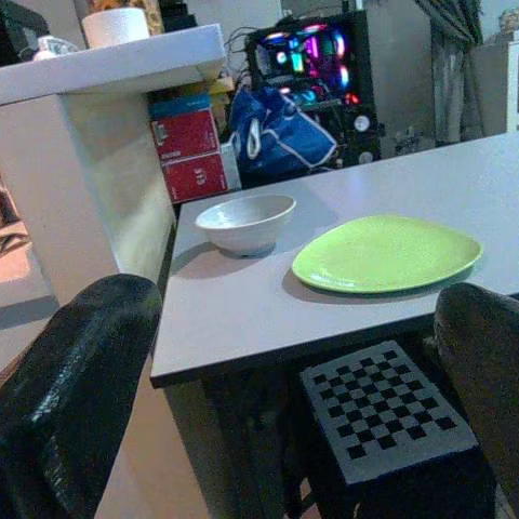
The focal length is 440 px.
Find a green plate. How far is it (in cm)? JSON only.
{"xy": [384, 253], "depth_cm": 54.1}
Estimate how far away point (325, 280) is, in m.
0.502
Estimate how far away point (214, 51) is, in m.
0.483
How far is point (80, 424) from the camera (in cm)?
6.5
